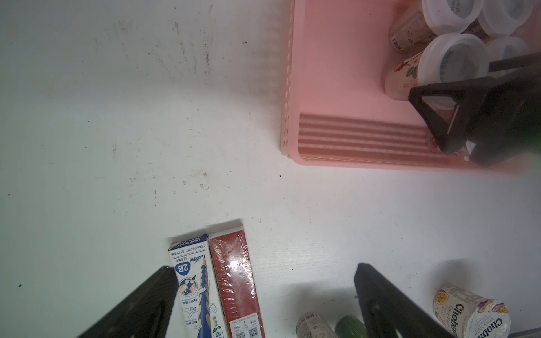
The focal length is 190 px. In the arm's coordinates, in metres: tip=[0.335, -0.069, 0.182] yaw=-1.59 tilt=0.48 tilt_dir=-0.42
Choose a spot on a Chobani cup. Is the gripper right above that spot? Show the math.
Chobani cup: at (472, 316)
Where the gripper would land: (242, 201)
Offset right in the picture ≈ 0.341 m
Offset up in the picture ≈ -0.167 m
Picture right, in the arm's axes = (cos(yaw), sin(yaw)) = (cos(-1.59), sin(-1.59)) = (-0.019, -1.000)
Picture up, in the arm's axes = (-sin(yaw), cos(yaw)) = (1.000, -0.019)
Move = offset right · picture right + offset up · picture up = 0.341 · (-0.019, -1.000) + (-0.167) · (1.000, -0.019) = (-0.173, -0.338) m
Target = tip + move = (0.335, -0.069) + (-0.173, -0.338) = (0.162, -0.407) m
Length of the move = √((-0.173)² + (-0.338)²) = 0.380 m
Lined up (within 0.02 m)? 0.380 ≥ 0.02, so no
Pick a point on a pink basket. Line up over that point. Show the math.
Pink basket: at (344, 126)
Where the gripper would land: (242, 201)
Offset right in the picture ≈ 0.154 m
Offset up in the picture ≈ 0.101 m
Picture right, in the arm's axes = (cos(yaw), sin(yaw)) = (cos(-1.59), sin(-1.59)) = (-0.019, -1.000)
Picture up, in the arm's axes = (-sin(yaw), cos(yaw)) = (1.000, -0.019)
Move = offset right · picture right + offset up · picture up = 0.154 · (-0.019, -1.000) + 0.101 · (1.000, -0.019) = (0.098, -0.156) m
Target = tip + move = (0.335, -0.069) + (0.098, -0.156) = (0.433, -0.225) m
Length of the move = √(0.098² + (-0.156)²) = 0.184 m
Lined up already (within 0.02 m)? 0.184 ≥ 0.02, so no
